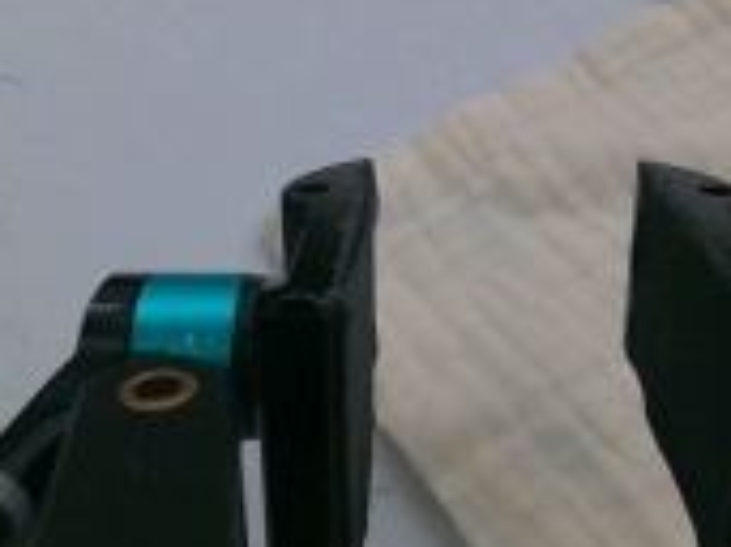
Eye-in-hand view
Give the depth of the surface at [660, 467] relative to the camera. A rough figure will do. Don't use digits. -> seventeen centimetres
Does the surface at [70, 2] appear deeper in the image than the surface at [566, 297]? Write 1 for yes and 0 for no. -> 1
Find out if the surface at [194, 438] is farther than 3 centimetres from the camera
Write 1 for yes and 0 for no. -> 1
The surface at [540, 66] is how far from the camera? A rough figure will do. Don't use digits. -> twenty-two centimetres
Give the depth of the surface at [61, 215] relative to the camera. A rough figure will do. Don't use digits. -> twenty centimetres
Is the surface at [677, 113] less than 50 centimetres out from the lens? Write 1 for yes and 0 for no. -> 1
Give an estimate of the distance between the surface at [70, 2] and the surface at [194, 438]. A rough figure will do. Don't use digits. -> twenty centimetres
